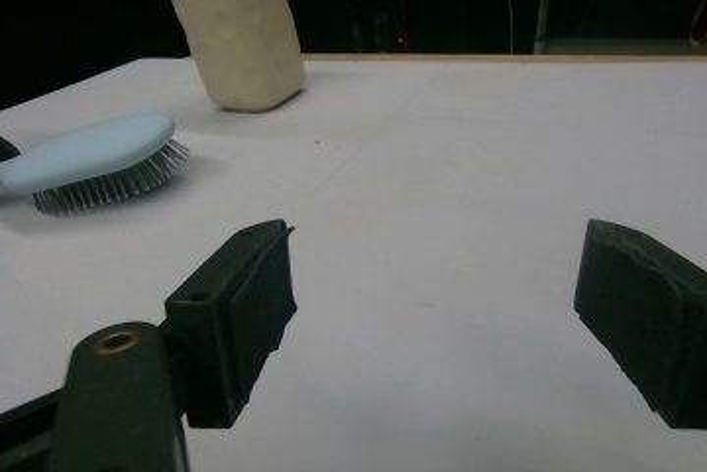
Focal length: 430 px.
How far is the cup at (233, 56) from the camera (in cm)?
38.7
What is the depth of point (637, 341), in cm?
8.1
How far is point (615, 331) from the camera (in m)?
0.087
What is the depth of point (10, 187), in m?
0.272
